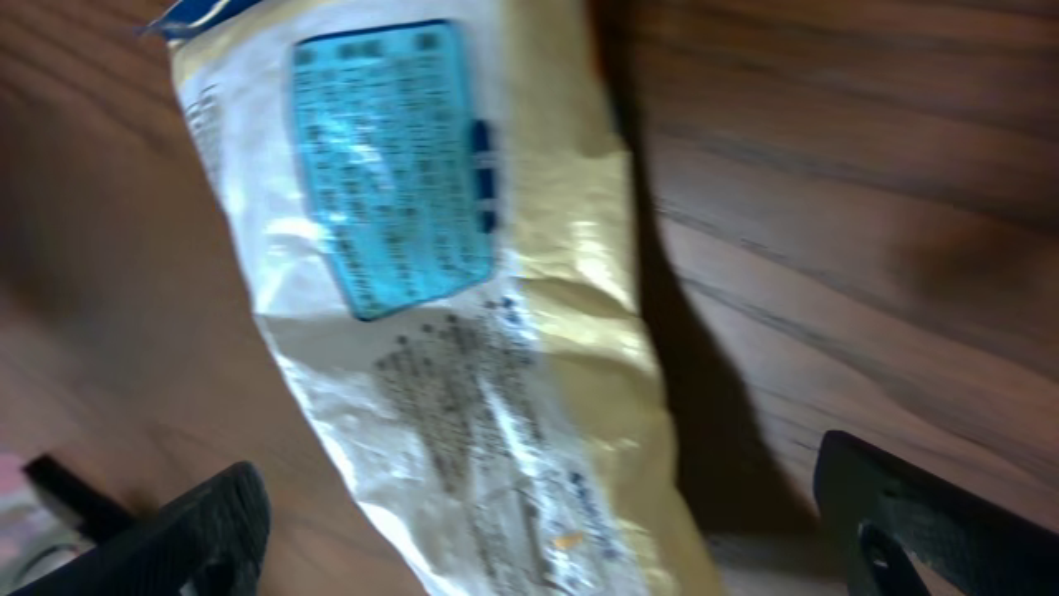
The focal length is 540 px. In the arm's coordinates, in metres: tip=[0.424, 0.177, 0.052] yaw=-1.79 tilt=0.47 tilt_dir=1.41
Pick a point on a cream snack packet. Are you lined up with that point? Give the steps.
Cream snack packet: at (414, 154)
Going straight down, the gripper lands at: (581, 409)
Gap right in the picture ≈ -0.036 m
Gap up in the picture ≈ 0.051 m
Picture right, in the arm's axes = (cos(yaw), sin(yaw)) = (cos(-1.79), sin(-1.79)) = (-0.217, -0.976)
Picture up, in the arm's axes = (-sin(yaw), cos(yaw)) = (0.976, -0.217)
Move = gap right · picture right + gap up · picture up = -0.036 · (-0.217, -0.976) + 0.051 · (0.976, -0.217) = (0.058, 0.024) m
New position = tip + move = (0.424, 0.177) + (0.058, 0.024) = (0.482, 0.201) m
Length of the move = √(0.058² + 0.024²) = 0.063 m
Lined up (within 0.02 m)? 0.063 ≥ 0.02, so no
